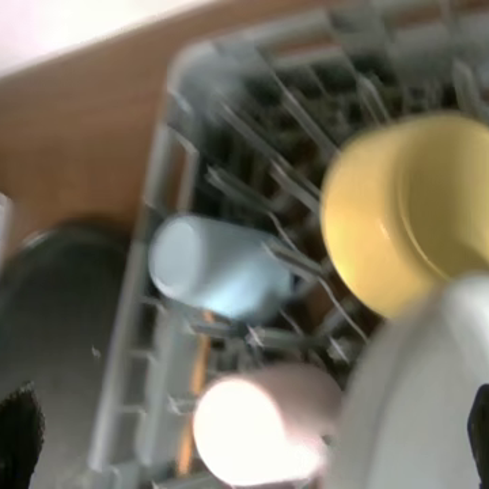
The left/right gap between the gripper fingers and the light blue cup measures 2 cm to the left.
With respect to the gripper tips, the lateral displacement of the yellow bowl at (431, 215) is 9 cm to the right.
The remaining forward travel before the fingers are even with the light blue cup is 18 cm.
The yellow bowl appears at a camera distance of 21 cm.
